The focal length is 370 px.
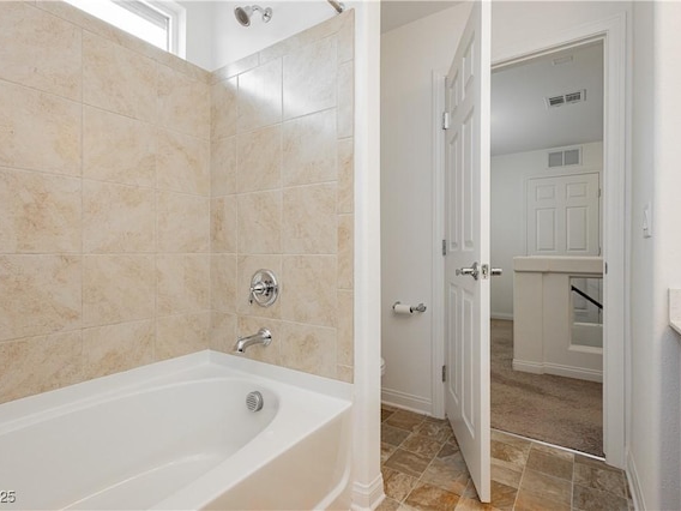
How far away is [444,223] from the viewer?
2.20 m

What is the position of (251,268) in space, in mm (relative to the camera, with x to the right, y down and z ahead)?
(-434, 61, 1779)

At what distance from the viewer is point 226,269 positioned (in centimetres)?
188

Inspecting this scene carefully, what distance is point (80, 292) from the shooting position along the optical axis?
142cm

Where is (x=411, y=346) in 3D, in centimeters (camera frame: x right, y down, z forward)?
(44, 57, 233)

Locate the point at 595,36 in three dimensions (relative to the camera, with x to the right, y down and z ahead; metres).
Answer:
(1.23, -1.06, 1.82)

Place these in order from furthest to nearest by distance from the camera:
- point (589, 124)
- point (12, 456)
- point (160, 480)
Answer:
1. point (589, 124)
2. point (160, 480)
3. point (12, 456)

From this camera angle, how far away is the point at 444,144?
7.18 feet

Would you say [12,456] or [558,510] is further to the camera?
[558,510]

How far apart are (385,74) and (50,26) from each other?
178cm

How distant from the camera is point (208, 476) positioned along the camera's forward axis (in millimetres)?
940

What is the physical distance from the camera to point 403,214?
2.35 m

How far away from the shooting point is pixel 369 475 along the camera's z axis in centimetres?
147

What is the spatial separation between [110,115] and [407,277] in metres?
1.76

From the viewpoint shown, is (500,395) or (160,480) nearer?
(160,480)

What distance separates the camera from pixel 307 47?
1.61 meters

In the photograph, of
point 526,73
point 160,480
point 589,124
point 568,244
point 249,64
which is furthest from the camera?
point 568,244

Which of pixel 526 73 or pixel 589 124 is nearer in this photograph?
pixel 526 73

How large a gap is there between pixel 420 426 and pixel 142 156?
2.02m

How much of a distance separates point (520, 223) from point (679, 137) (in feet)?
15.4

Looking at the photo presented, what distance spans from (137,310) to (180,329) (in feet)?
0.82

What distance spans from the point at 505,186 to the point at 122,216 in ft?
17.9

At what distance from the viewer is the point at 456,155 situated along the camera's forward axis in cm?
193
